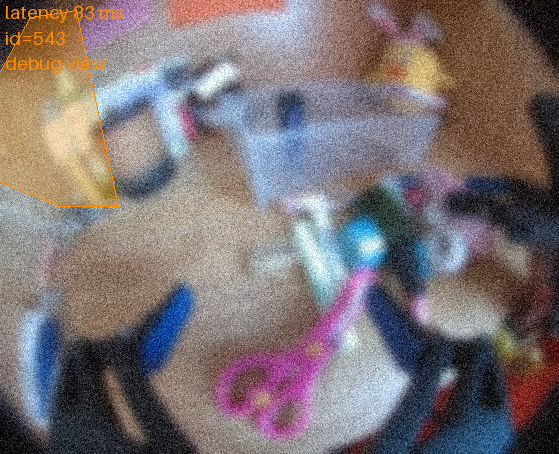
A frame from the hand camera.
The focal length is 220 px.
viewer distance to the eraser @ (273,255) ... 6.5 inches.
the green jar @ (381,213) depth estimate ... 5.9 inches.
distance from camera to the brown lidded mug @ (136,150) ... 7.6 inches.
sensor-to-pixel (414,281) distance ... 4.9 inches.
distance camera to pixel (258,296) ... 6.1 inches.
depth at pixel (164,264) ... 7.0 inches.
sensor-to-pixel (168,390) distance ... 4.1 inches.
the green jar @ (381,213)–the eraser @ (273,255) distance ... 3.5 inches.
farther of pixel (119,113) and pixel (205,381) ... Pixel (119,113).
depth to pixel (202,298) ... 6.1 inches.
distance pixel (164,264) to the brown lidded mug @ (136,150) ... 5.2 inches.
